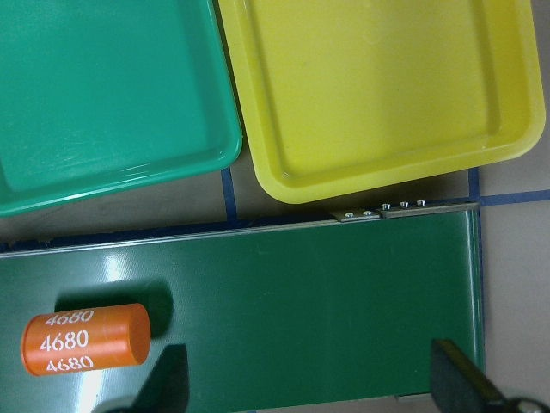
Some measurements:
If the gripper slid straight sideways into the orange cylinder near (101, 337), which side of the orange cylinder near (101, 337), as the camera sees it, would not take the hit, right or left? left
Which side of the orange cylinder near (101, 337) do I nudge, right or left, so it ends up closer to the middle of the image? left
